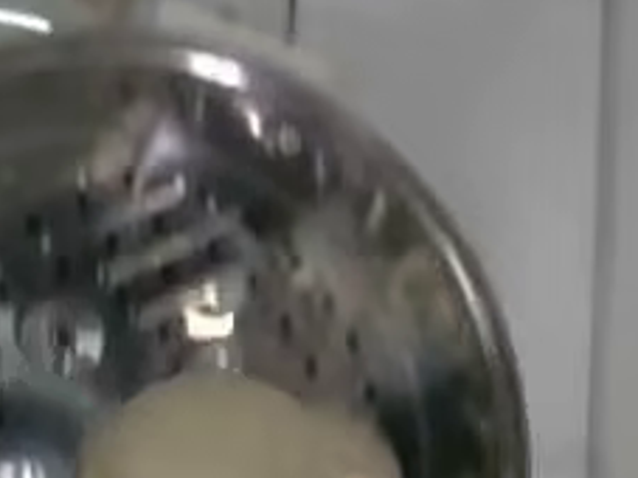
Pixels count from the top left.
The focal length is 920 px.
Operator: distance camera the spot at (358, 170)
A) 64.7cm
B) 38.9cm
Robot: B
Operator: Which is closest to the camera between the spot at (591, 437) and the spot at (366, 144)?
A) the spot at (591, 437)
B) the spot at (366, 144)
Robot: B
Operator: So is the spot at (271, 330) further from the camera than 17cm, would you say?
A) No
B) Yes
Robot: B
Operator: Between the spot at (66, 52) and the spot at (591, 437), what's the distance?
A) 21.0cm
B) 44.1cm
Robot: B
